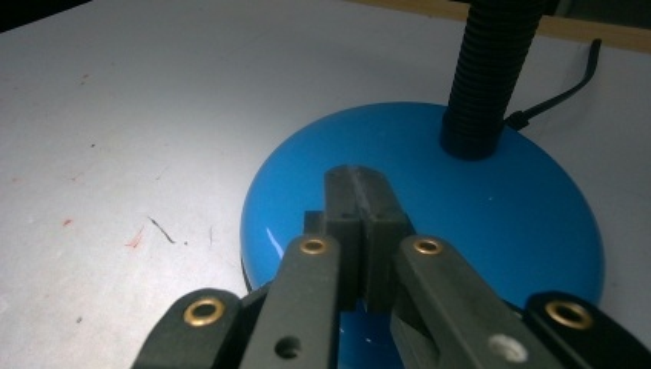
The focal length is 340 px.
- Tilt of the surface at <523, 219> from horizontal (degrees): 1°
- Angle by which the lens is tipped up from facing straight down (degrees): 43°
